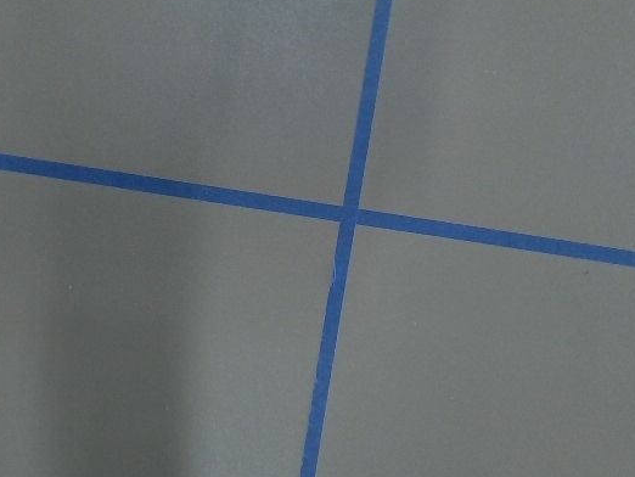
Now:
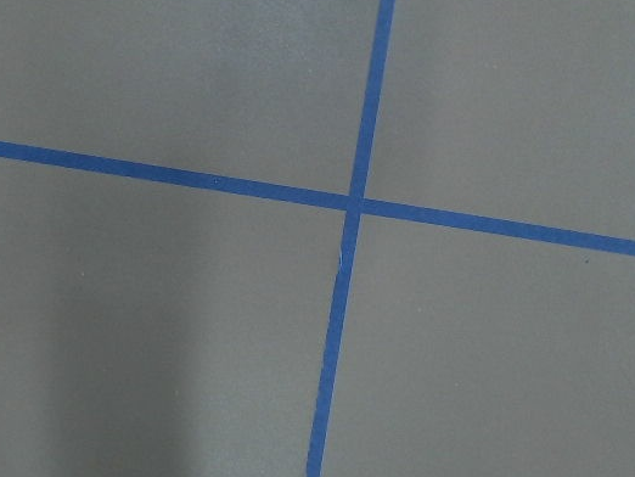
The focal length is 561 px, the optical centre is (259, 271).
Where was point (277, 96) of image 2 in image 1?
[270, 104]
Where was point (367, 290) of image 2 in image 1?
[362, 302]
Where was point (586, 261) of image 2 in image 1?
[586, 272]
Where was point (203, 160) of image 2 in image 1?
[194, 169]
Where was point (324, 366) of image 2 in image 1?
[317, 380]
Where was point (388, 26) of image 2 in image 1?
[384, 31]
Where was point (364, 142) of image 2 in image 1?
[359, 152]
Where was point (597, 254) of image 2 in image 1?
[597, 266]
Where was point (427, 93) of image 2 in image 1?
[424, 100]
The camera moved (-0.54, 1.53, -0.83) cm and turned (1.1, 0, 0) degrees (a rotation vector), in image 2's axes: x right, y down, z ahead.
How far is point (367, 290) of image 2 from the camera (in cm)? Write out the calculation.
Match in image 1: (362, 302)
Lens distortion: small
Corrected for the turn = (362, 302) rotated by (-1.1, 0, 0) degrees = (362, 313)
Parallax in y = 313 − 290 = 23 px
Pixels from centre = 313 − 271 = 42 px
Depth = (focal length × move down − pixels from centre × move ahead) ÷ parallax = (561 × 1.53 − 42 × (-0.83)) ÷ 23 = (858.33 − (-34.86)) ÷ 23 = 893.19 ÷ 23 = 38.8 cm
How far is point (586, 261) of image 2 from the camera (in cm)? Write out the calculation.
Match in image 1: (586, 272)
Lens distortion: small
Corrected for the turn = (586, 272) rotated by (-1.1, 0, 0) degrees = (586, 283)
Parallax in y = 283 − 261 = 22 px
Pixels from centre = 283 − 271 = 12 px
Depth = (focal length × move down − pixels from centre × move ahead) ÷ parallax = (561 × 1.53 − 12 × (-0.83)) ÷ 22 = (858.33 − (-9.96)) ÷ 22 = 868.29 ÷ 22 = 39.5 cm
